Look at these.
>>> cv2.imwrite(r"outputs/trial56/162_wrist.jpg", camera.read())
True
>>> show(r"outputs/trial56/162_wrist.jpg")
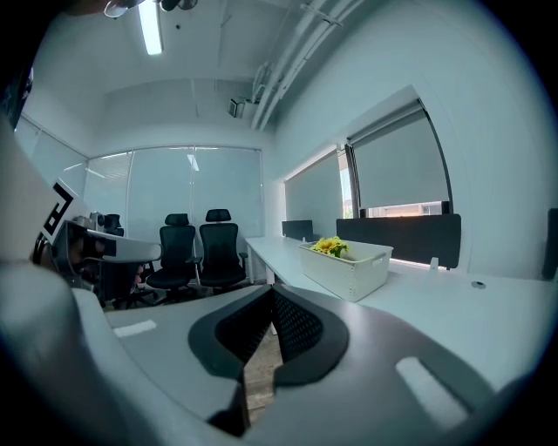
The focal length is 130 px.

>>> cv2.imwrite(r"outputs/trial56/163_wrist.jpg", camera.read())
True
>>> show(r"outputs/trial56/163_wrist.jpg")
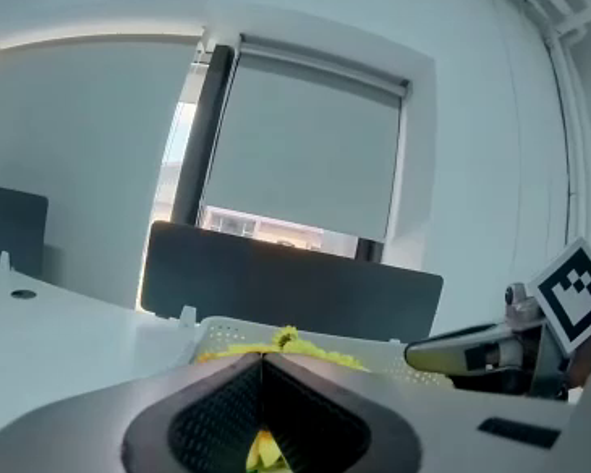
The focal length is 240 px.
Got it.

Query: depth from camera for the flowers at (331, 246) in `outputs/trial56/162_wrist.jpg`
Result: 1.7 feet
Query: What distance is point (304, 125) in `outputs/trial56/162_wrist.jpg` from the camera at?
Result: 4.6 feet
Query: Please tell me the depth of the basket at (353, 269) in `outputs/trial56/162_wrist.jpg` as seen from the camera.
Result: 1.1 feet
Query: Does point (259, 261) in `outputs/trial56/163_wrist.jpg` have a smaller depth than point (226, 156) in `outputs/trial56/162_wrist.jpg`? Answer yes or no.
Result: yes
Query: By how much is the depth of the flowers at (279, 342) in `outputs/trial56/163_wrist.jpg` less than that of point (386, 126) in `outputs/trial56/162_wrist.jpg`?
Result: 1.5 feet
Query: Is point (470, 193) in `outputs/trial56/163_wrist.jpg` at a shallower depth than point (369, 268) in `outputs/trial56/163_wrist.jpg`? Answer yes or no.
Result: no
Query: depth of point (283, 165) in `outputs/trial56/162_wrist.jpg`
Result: 6.6 feet
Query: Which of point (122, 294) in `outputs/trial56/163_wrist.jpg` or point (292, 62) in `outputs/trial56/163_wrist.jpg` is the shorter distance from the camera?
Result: point (122, 294) in `outputs/trial56/163_wrist.jpg`
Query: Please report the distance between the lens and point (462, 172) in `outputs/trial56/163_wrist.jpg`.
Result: 2.5 feet
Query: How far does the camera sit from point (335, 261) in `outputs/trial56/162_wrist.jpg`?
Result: 1.3 feet
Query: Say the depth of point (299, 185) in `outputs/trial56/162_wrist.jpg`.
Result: 6.1 feet
